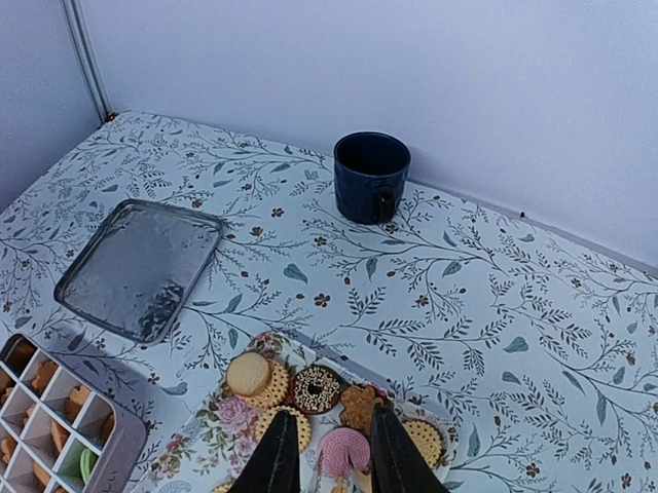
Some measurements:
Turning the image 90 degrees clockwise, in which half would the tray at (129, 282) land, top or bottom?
top
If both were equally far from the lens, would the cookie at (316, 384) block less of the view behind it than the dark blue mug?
yes
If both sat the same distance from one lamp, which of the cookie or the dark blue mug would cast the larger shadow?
the dark blue mug
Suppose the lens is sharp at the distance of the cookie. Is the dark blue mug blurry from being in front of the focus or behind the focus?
behind the focus
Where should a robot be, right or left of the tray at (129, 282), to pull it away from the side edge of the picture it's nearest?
right
